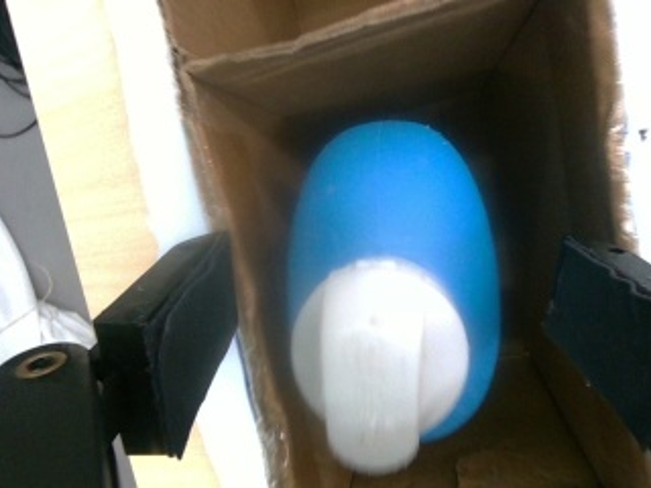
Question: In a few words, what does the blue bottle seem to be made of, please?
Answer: Smooth plastic

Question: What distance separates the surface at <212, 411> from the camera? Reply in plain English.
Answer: It's about 326 millimetres away.

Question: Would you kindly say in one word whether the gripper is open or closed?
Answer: Open

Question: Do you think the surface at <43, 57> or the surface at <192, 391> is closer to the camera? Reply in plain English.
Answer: The surface at <192, 391>, by the look of it.

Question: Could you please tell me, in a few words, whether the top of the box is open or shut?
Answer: It is open

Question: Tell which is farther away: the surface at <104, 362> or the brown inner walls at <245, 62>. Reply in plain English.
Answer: The brown inner walls at <245, 62> sits farther back.

